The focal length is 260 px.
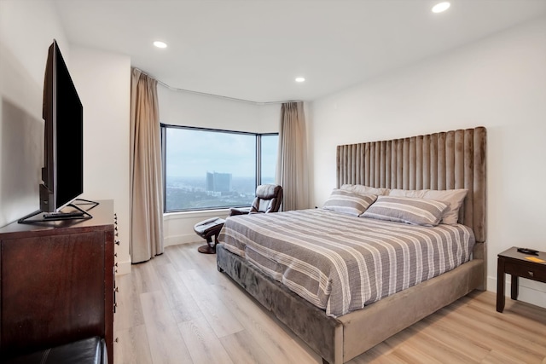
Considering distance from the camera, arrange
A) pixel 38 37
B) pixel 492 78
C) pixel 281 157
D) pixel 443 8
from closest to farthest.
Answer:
pixel 38 37 < pixel 443 8 < pixel 492 78 < pixel 281 157

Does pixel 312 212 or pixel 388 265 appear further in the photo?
pixel 312 212

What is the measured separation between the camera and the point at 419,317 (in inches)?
79.7

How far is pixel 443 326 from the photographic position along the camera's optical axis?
6.91ft

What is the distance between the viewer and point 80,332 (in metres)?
1.06

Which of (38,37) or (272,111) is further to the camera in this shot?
(272,111)

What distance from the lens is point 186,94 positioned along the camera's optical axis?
14.9 ft

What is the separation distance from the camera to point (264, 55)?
10.3 ft

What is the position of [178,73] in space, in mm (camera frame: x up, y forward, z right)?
(1528, 3678, -1329)

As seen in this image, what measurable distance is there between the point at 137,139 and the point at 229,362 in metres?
3.01

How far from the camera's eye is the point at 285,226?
103 inches

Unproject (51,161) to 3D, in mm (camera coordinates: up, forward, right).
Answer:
(88, 1121, -952)

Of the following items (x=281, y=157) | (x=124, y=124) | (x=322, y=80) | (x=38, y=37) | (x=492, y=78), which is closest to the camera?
(x=38, y=37)

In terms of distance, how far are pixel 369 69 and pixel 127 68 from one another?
3101 mm

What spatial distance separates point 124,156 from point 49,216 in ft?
6.75

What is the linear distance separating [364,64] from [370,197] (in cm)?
173

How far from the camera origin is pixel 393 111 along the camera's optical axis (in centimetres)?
360

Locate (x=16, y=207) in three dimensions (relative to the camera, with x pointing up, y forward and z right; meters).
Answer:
(-0.14, 1.41, -1.38)

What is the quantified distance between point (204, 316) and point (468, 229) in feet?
9.00

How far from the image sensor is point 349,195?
3.58 m

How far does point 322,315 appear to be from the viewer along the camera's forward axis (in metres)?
1.63

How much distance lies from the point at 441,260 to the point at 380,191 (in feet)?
4.67

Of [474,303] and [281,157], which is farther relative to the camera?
[281,157]
